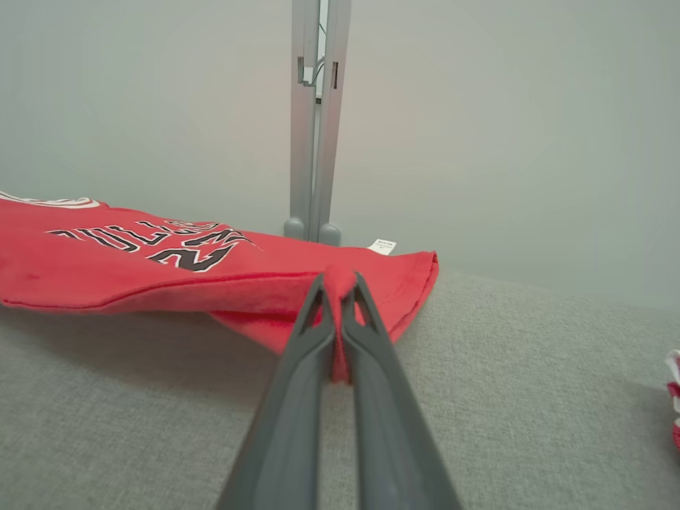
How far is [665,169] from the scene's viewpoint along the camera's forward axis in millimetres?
502

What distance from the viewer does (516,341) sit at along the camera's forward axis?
0.263 metres

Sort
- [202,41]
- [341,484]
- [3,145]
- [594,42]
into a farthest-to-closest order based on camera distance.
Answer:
[3,145] → [202,41] → [594,42] → [341,484]

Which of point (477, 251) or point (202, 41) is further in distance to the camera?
point (477, 251)

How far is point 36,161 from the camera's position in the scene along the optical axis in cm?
70.1

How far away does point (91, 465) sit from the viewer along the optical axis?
0.153 meters

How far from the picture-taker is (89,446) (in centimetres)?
16.0

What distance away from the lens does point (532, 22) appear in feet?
1.456

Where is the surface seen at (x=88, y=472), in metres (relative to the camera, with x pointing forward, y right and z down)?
(0.151, -0.115, 0.099)

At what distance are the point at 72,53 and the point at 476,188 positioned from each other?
72.1 cm

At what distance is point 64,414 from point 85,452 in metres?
0.028

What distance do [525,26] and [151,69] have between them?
56.0 centimetres

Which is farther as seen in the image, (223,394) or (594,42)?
(594,42)

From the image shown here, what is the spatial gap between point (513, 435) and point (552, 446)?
0.021 meters

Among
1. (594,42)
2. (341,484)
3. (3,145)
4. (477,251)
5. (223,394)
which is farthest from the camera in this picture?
(3,145)

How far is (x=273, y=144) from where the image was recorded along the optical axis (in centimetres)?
58.9

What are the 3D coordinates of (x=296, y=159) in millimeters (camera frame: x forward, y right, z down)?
(598, -75, -164)

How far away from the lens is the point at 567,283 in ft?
2.027

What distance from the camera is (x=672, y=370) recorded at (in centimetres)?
20.9

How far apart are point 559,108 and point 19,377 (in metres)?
0.633

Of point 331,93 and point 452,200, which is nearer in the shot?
point 331,93

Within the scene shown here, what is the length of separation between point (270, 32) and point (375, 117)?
0.648 feet

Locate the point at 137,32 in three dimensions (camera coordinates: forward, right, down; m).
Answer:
(0.532, -0.324, -0.355)
